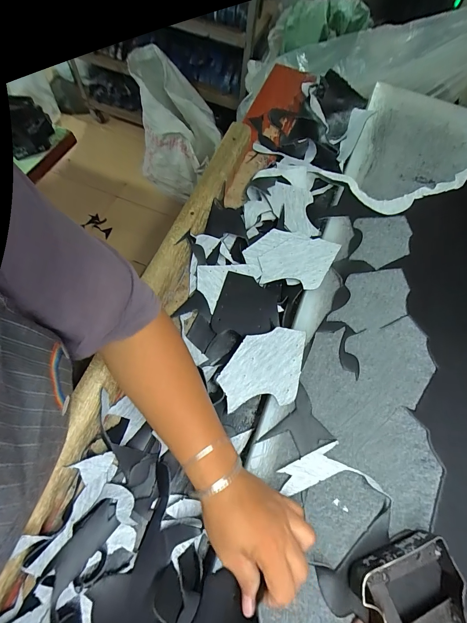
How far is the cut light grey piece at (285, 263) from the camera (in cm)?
49.9
